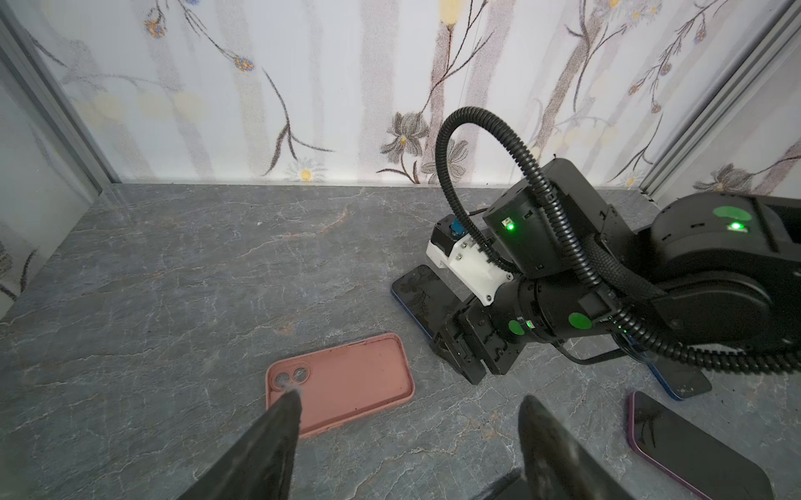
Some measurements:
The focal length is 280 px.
right or left: where does the dark purple-edged phone at (674, 445) have to go to get to the pink case at (357, 381)?
Left

Which vertical image direction should the gripper follow to line up with the dark purple-edged phone at (674, 445)?
Down

